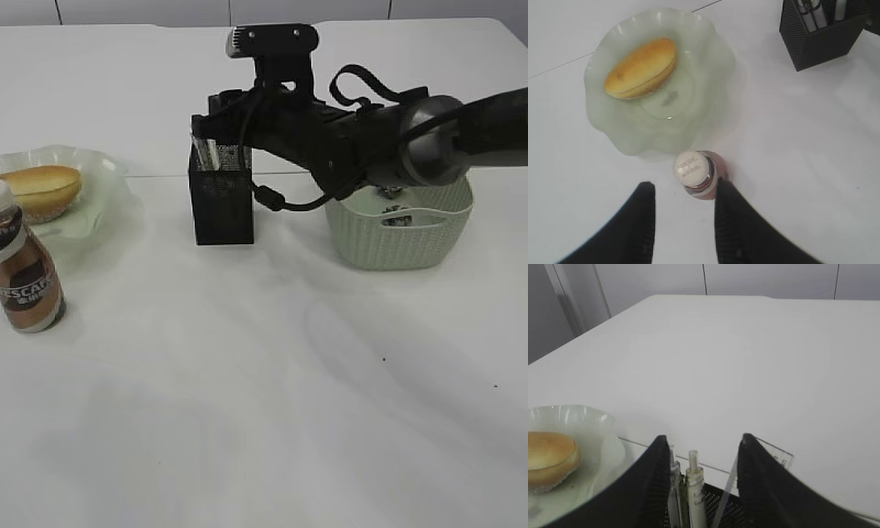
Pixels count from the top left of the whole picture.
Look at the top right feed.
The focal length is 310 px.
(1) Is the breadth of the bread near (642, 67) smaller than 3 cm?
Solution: No.
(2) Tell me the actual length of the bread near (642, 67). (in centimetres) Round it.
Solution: I'd say 12 cm.
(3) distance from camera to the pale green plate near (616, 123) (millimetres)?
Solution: Somewhere near 447 mm.
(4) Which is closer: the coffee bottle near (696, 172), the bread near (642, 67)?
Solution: The coffee bottle.
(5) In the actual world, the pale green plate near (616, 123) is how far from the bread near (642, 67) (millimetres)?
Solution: It comes to 89 mm.
